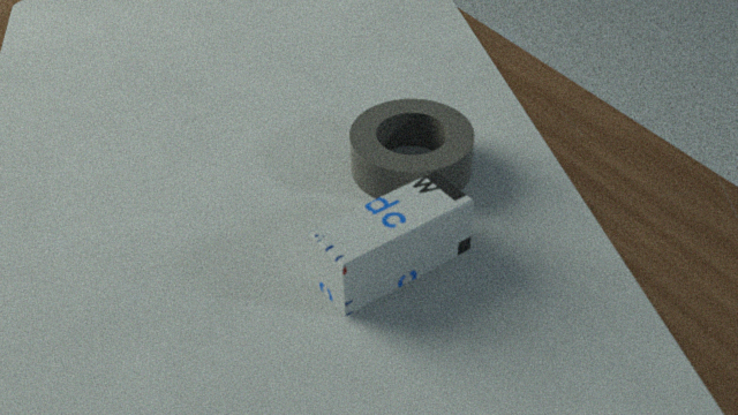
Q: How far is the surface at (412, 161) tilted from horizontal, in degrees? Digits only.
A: 0
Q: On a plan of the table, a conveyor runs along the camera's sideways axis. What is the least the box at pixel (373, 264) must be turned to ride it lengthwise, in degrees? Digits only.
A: 35
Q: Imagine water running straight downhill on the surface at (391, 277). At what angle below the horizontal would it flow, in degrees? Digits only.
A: 90
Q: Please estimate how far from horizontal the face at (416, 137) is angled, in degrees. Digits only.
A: 90
